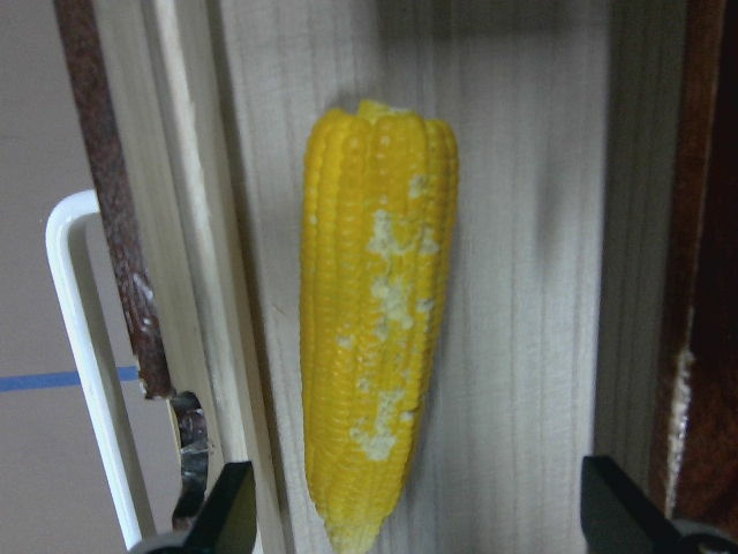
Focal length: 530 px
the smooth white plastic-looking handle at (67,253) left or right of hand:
left
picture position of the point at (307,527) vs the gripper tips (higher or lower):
lower
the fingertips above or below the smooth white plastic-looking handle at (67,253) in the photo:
below
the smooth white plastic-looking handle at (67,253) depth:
17.0 cm
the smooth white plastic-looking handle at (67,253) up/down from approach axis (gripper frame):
up: 6.4 cm
